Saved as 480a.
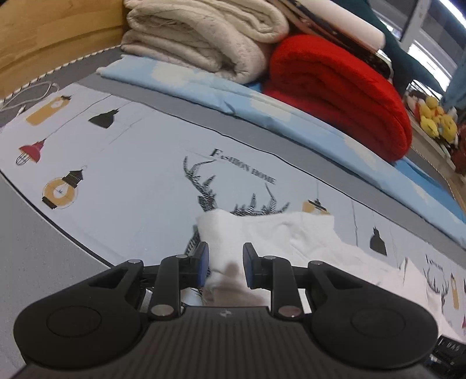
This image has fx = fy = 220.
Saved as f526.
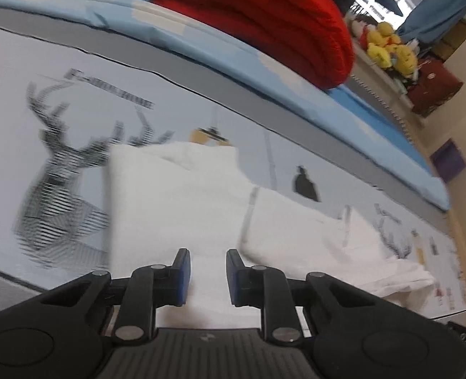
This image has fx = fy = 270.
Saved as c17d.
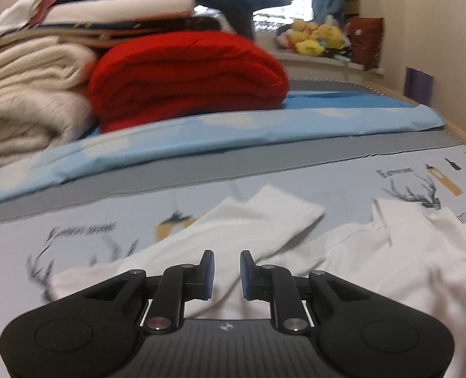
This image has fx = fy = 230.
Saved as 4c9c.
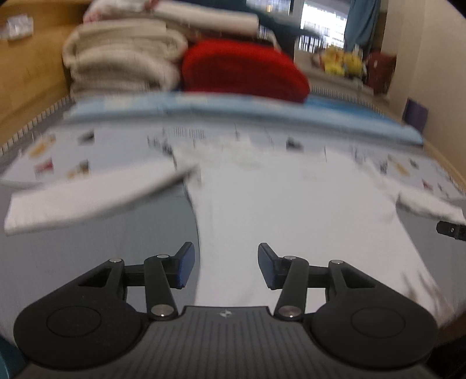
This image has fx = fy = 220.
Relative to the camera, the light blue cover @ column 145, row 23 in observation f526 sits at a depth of 16.0 inches.
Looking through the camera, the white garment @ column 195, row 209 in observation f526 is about 11.1 inches away.
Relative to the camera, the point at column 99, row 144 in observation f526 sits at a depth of 10.2 inches.
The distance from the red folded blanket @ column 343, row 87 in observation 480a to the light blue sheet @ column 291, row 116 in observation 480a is 8.1 inches.
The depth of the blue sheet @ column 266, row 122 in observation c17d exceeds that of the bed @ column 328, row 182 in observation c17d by 6.4 inches.
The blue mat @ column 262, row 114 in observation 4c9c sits 29.7 inches from the camera.
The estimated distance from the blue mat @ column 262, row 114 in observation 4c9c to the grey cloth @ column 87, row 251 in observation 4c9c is 27.8 inches.
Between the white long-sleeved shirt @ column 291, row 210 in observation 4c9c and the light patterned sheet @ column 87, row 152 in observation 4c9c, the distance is 19.6 inches.
